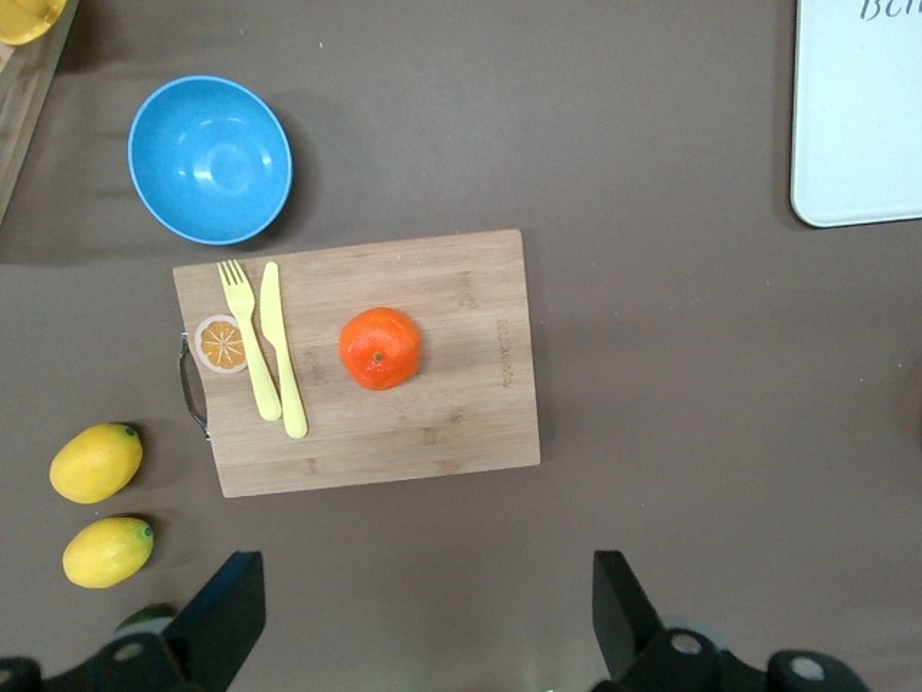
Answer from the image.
(1) Please say distance from gripper finger tip until the cutting board near (466, 414). Roughly is fine. Tell me briefly.
Solution: I'd put it at 16 in.
